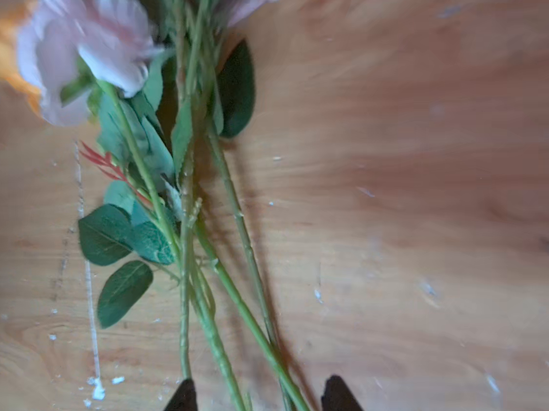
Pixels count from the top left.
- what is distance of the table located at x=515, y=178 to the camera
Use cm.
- Its depth is about 14.0cm.
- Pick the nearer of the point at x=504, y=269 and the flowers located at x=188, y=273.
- The point at x=504, y=269 is closest.
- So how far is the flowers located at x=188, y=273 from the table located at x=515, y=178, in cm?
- About 15.7cm.
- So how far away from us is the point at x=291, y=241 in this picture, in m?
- Approximately 0.176m.
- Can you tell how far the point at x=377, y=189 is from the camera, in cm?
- I'd estimate 16.0cm.
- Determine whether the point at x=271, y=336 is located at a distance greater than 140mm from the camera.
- Yep
